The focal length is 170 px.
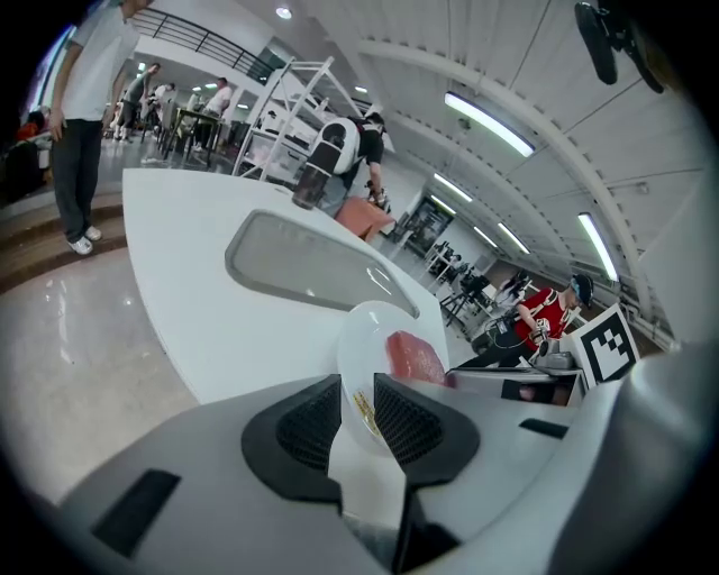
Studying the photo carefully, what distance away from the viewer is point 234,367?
0.352ft

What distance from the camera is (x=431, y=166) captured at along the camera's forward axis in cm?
374.1

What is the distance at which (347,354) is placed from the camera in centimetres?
12.3

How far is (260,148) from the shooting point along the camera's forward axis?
142.3cm

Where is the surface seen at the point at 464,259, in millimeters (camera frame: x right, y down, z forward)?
(3234, -885, 4647)

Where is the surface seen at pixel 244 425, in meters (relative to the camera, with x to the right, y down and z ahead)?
(-0.042, 0.051, 0.046)

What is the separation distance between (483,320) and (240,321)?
372.9 cm

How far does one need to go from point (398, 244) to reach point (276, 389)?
17.169ft

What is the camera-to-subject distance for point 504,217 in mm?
3367

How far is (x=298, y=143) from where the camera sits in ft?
4.686

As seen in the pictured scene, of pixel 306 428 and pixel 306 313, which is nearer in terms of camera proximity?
pixel 306 428

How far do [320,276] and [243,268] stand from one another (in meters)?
0.116

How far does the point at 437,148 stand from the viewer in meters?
2.928

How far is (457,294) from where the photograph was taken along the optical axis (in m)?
2.539

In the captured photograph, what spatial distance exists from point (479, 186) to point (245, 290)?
4.856 meters

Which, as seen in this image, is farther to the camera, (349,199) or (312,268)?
(349,199)

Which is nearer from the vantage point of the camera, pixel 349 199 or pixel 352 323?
pixel 352 323
